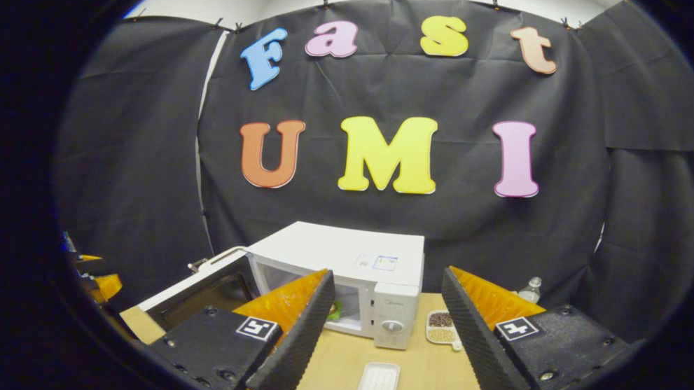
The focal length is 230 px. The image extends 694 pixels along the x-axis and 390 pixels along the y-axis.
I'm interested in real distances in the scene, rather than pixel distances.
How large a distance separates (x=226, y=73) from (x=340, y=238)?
1.11 metres

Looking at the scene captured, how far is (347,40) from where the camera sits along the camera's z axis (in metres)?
0.73

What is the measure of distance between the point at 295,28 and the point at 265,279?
115.2 centimetres

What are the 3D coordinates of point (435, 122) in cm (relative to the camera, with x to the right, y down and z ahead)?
(30.7, -29.1, 71.4)

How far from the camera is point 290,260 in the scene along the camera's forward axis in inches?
18.88

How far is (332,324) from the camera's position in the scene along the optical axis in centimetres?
50.6

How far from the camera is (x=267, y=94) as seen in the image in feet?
2.84

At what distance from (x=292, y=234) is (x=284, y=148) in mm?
426

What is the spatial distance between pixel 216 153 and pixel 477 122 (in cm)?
118.1

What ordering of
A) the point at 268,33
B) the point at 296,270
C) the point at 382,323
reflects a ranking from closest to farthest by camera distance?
the point at 382,323
the point at 296,270
the point at 268,33

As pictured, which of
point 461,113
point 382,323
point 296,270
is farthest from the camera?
point 461,113

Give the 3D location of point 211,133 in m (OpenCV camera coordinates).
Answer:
(-0.729, -0.349, 0.993)

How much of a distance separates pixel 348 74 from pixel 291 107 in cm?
27.4

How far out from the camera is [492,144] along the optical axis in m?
0.64

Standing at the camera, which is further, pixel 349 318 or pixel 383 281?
pixel 349 318

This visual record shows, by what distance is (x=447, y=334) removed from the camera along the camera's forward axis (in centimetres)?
44.8

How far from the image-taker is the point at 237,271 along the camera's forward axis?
448 mm

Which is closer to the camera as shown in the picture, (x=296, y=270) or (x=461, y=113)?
(x=296, y=270)

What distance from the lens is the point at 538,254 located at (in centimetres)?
59.4

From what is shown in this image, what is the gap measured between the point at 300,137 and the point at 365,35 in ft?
1.88

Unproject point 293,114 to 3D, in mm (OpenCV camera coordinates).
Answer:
(-229, -365, 846)

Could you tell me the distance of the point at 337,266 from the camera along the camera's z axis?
0.46m

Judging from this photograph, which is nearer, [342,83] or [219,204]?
[342,83]
